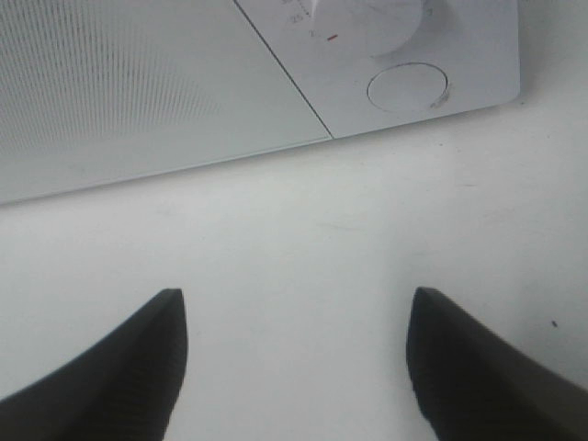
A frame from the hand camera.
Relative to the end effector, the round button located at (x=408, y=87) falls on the right.
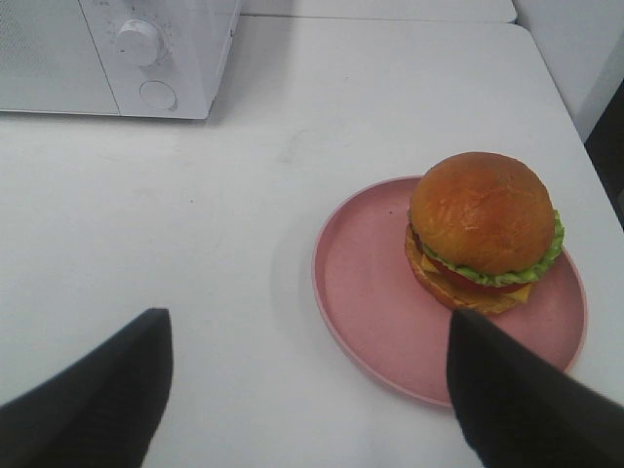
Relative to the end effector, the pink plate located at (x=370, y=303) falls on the right.
